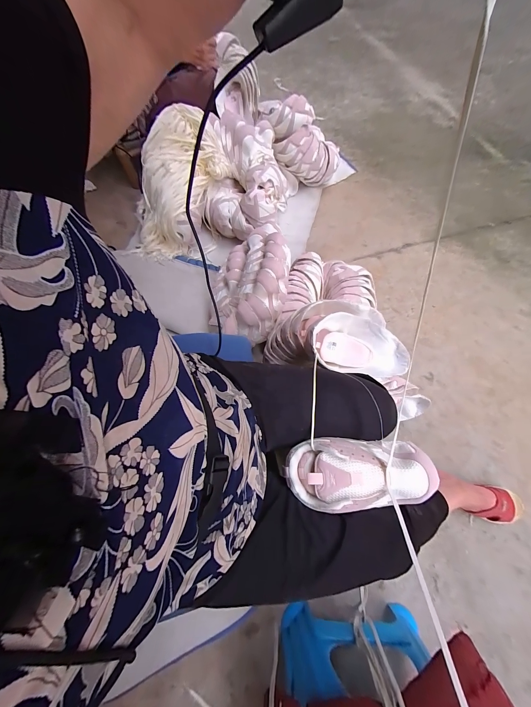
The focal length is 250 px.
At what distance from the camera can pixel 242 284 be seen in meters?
0.697

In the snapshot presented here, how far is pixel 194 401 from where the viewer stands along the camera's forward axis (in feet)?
0.837

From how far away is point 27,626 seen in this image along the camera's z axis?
0.424ft

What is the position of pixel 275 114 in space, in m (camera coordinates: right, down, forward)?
(0.037, -0.903, 0.947)

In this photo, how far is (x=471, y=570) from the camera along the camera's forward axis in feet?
2.101

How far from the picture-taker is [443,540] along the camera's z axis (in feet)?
2.206

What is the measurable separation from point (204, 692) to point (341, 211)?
1590 millimetres

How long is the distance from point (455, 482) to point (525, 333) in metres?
0.653

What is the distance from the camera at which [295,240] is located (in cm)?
105.8

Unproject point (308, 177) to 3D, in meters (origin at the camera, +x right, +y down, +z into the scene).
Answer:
(0.190, -0.779, 1.104)

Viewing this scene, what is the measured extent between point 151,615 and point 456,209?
1.591m

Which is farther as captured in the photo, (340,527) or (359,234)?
(359,234)

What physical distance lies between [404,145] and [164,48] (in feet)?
5.530

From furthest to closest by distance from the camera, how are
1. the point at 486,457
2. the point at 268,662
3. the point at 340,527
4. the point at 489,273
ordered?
the point at 489,273
the point at 486,457
the point at 268,662
the point at 340,527

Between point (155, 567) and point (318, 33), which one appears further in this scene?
point (318, 33)

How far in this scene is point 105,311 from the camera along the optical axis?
19.0cm

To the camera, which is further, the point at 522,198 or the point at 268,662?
the point at 522,198

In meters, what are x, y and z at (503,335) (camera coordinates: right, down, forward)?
(0.854, -0.065, 0.896)

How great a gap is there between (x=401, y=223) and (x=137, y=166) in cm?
125.6

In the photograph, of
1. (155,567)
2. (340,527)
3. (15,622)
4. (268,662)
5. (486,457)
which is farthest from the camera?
(486,457)

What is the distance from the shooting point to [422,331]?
859mm

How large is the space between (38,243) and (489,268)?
1.354 metres

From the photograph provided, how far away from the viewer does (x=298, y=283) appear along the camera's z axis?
808mm
